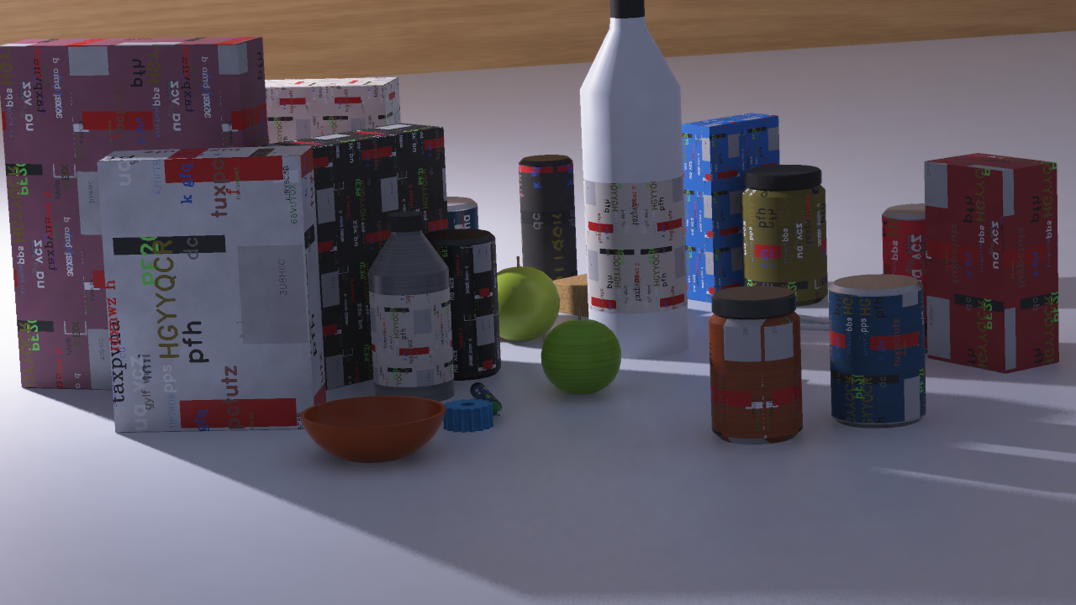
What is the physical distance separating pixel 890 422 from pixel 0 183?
1842mm

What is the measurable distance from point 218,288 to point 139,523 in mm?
312

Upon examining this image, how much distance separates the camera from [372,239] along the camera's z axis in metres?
2.67

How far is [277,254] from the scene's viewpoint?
2.49 metres

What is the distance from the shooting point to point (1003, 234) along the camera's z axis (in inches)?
101.84

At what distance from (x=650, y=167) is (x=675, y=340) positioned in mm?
157

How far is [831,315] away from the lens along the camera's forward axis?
8.002ft

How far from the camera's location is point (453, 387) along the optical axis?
261.2 cm

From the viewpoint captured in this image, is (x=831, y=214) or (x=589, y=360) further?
(x=831, y=214)

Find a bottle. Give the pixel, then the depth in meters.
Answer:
[635,190], 2.706 meters

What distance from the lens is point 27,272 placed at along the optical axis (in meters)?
2.69

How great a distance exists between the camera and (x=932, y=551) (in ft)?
6.80

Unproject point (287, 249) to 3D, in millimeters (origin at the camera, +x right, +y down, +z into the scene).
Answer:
(-199, -42, 2484)

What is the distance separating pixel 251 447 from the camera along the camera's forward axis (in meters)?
2.46

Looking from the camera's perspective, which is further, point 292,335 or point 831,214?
point 831,214

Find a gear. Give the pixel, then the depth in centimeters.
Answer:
[468,415], 247.6 centimeters

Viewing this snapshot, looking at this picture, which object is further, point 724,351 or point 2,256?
point 2,256

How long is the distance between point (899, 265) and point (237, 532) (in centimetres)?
74.8

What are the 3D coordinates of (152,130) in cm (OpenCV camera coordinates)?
(-32.5, -14.5, 263.5)
